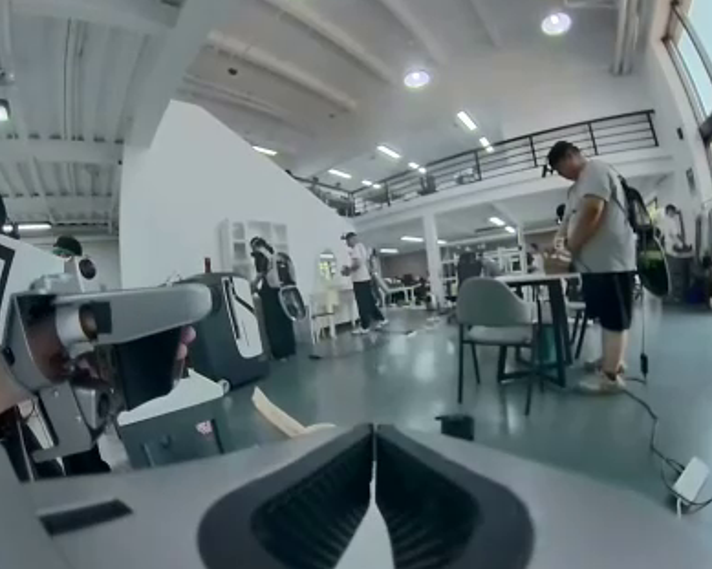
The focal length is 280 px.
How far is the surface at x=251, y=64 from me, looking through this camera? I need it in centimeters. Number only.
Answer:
519
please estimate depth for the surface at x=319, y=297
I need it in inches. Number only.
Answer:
171
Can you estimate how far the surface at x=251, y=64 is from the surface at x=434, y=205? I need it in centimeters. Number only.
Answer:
540
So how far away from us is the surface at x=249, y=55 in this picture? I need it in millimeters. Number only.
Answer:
4852
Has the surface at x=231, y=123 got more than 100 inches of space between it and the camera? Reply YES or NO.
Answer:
YES
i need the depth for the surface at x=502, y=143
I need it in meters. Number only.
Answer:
5.33
